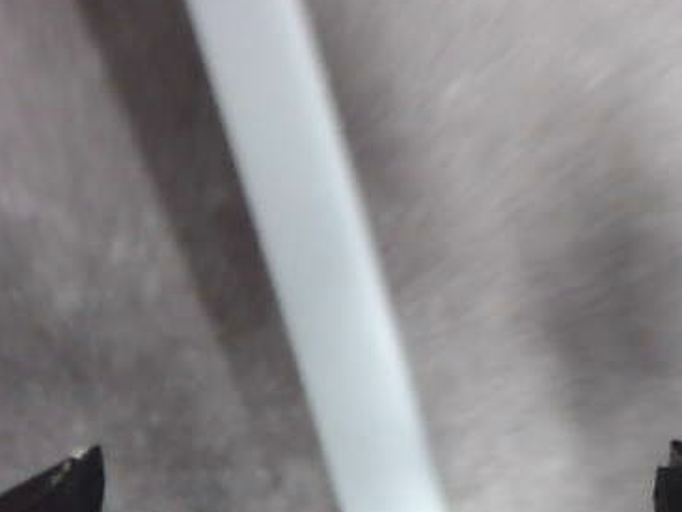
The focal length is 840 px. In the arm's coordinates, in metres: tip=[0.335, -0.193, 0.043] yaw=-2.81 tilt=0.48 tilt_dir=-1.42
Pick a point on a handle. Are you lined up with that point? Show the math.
Handle: at (325, 321)
Spot straight below the gripper: (370, 459)
Gap right in the image ≈ -0.009 m
Gap up in the image ≈ 0.027 m
Image right, in the arm's axes = (cos(yaw), sin(yaw)) = (cos(-2.81), sin(-2.81)) = (-0.946, -0.326)
Image up, in the arm's axes = (-sin(yaw), cos(yaw)) = (0.326, -0.946)
Move = gap right · image right + gap up · image up = -0.009 · (-0.946, -0.326) + 0.027 · (0.326, -0.946) = (0.017, -0.023) m
New position = tip + move = (0.335, -0.193) + (0.017, -0.023) = (0.352, -0.216) m
Distance to move = √(0.017² + (-0.023)²) = 0.029 m
Lined up (within 0.02 m)? 0.029 ≥ 0.02, so no
